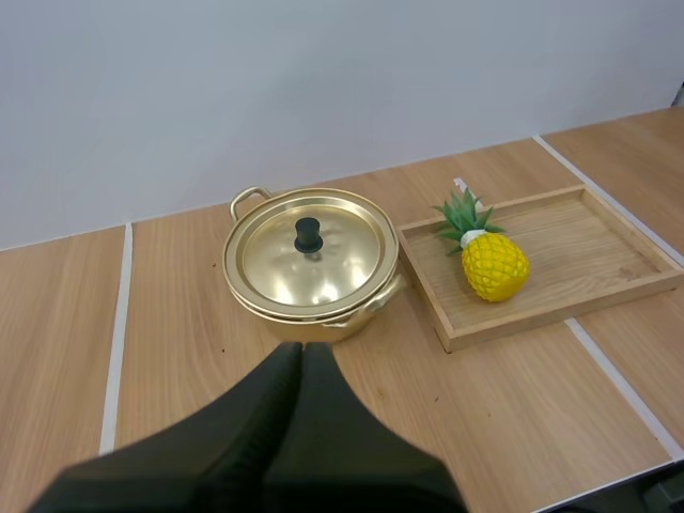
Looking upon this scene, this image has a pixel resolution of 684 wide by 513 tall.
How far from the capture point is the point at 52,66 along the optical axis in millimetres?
405

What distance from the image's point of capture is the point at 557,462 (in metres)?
0.325

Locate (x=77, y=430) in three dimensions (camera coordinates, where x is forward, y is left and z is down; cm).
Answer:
(36.4, 24.1, 15.5)

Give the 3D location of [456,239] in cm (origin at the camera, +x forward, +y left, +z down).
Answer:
(44.4, -11.5, -1.7)

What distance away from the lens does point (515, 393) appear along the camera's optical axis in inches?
14.43

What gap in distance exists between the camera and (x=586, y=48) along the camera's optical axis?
565 millimetres

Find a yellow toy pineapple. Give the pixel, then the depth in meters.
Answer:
(491, 261), 0.394 meters

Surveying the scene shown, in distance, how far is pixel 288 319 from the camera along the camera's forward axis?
1.155 ft

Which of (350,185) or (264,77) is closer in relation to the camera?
(264,77)

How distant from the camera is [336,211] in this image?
0.443 m

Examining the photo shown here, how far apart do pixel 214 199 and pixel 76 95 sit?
0.194 meters

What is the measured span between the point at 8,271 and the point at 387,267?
1.541 ft

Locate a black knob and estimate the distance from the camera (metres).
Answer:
(309, 234), 0.379 metres

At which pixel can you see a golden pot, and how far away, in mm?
(311, 267), 382 mm

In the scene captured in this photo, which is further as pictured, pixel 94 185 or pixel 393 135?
pixel 393 135

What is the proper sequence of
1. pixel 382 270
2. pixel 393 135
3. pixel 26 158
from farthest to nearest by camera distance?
pixel 393 135
pixel 26 158
pixel 382 270

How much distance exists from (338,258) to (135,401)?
23.0cm

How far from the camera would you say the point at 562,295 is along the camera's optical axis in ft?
1.400

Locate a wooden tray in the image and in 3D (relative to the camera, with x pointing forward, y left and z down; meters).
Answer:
(581, 251), at (0.467, -0.263, -0.004)

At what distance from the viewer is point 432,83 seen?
53.9 centimetres

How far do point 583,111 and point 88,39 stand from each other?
66.6cm
